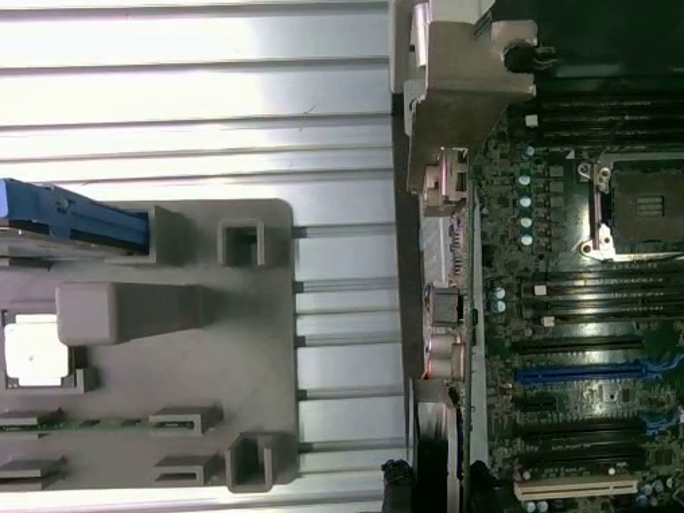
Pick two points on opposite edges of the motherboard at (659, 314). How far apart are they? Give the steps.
Real span: about 30.2 cm
Endpoints: (656, 83), (663, 505)
Apparent span = sqrt((663 - 656)^2 + (505 - 83)^2) = 422 px
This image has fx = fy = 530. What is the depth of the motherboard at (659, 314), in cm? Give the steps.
Distance = focal length * real span / apparent span = 530 * 30.2 / 422 = 37.9 cm
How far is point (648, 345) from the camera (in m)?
0.380
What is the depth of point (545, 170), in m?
0.370
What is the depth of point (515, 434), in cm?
38.1
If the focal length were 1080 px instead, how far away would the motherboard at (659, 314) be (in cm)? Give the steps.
Distance = focal length * real span / apparent span = 1080 * 30.2 / 422 = 77.3 cm
